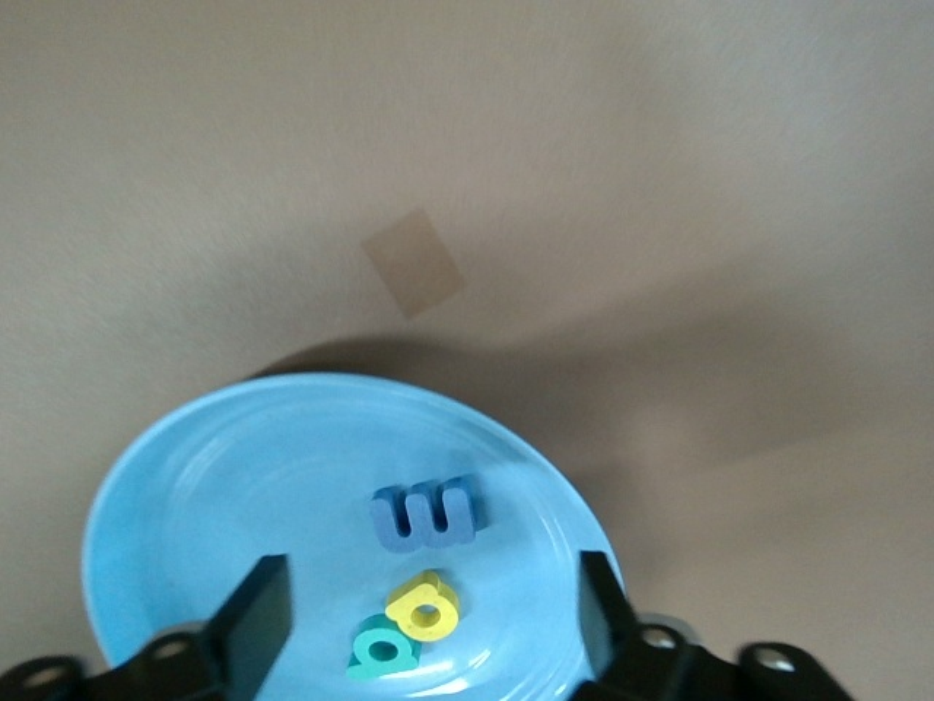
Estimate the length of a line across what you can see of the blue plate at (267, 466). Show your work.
True size ~ 18.0 cm
Edge pixels: (86, 537), (606, 537)
Apparent size = 606 - 86 = 520 px
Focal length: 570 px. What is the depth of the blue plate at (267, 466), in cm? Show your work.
Distance = focal length * true size / apparent size = 570 * 18.0 / 520 = 19.7 cm
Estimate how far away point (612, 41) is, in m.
0.160
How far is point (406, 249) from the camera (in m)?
0.183
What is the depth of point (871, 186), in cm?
16.7
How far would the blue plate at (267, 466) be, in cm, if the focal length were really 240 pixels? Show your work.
Distance = focal length * true size / apparent size = 240 * 18.0 / 520 = 8.3 cm
